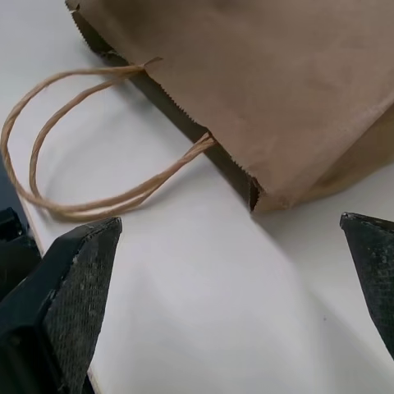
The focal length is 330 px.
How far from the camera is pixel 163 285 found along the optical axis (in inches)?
5.89

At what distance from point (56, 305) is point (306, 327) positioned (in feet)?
0.38

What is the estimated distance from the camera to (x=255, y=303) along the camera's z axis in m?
0.15

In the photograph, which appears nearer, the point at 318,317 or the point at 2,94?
the point at 318,317

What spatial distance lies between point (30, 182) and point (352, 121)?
16.1cm

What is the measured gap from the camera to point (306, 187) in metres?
0.13

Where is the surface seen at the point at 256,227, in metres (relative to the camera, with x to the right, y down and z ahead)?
(0.031, 0.016, 0.169)

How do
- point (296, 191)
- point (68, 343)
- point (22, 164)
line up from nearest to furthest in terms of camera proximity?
1. point (68, 343)
2. point (296, 191)
3. point (22, 164)

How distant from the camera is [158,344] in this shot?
13.4 centimetres

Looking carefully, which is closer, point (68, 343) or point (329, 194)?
point (68, 343)

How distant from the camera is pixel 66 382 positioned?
64mm

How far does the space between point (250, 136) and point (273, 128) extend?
11 mm

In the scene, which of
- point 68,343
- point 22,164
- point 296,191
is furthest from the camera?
point 22,164

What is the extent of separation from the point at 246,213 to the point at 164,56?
0.362 ft

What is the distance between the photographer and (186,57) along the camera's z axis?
19.2 cm

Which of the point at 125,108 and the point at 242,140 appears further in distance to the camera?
the point at 125,108

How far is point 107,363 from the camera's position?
5.06 inches

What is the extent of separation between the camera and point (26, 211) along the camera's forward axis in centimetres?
17.3

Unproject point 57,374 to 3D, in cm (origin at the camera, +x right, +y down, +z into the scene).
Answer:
(-2.6, 3.4, 6.1)

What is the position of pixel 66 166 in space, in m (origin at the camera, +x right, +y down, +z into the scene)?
(-0.076, -0.017, 0.188)

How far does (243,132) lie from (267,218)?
48mm

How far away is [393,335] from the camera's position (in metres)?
0.07

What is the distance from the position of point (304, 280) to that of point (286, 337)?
29 mm
